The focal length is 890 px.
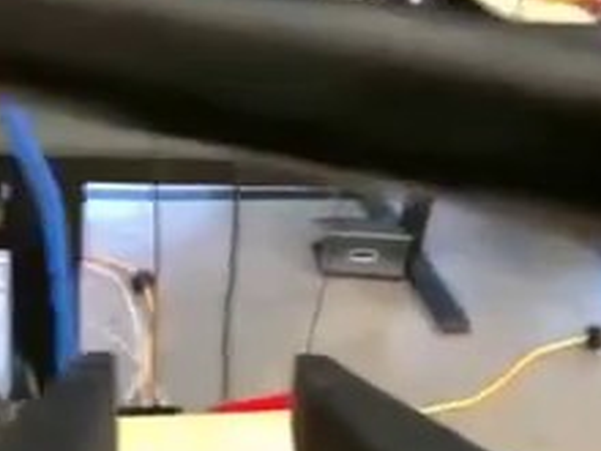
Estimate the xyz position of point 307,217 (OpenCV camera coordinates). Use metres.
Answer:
(0.007, -0.025, 2.834)

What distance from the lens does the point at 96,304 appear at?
220.6 centimetres

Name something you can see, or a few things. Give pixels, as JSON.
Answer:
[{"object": "strand", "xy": [47, 220]}]

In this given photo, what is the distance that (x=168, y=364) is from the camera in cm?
209.0

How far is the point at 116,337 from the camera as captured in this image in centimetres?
211.2

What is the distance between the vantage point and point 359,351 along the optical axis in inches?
88.89

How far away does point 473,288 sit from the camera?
2.60m

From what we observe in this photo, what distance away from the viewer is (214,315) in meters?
2.30

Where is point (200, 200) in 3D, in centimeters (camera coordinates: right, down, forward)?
(-32.7, -7.8, 282.2)

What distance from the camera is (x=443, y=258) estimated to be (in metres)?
2.73

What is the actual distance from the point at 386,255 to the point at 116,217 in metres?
0.80

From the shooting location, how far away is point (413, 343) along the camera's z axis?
2.33 m
